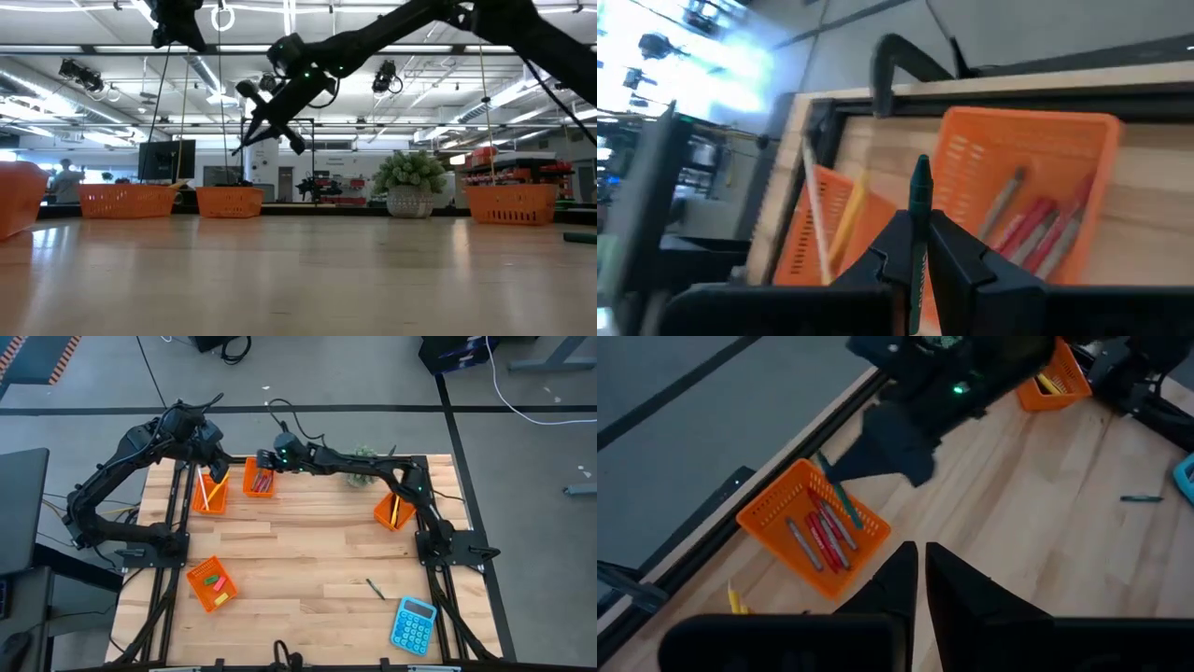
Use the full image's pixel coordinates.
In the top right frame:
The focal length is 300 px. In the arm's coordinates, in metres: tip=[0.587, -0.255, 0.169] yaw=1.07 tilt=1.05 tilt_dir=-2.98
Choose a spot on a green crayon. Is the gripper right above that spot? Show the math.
Green crayon: pixel (919, 200)
Going straight down, the gripper lands at: (1069, 254)
Gap right in the picture ≈ 0.007 m (as if seen from straight overhead; perspective puts the point's pixel left of the landing spot)
Gap up in the picture ≈ 0.004 m
Picture right, in the arm's axes = (cos(yaw), sin(yaw)) = (cos(1.07), sin(1.07)) = (0.480, 0.877)
Picture up, in the arm's axes = (-sin(yaw), cos(yaw)) = (-0.877, 0.480)
Move = gap right × picture right + gap up × picture up = 0.007 × (0.480, 0.877) + 0.004 × (-0.877, 0.480) = (0.000, 0.008) m
Goal = tip + move = (0.587, -0.255) + (0.000, 0.008) = (0.587, -0.247) m
Length of the move = √(0.000² + 0.008²) = 0.008 m
Lined up (within 0.02 m)? 0.008 < 0.02, so yes
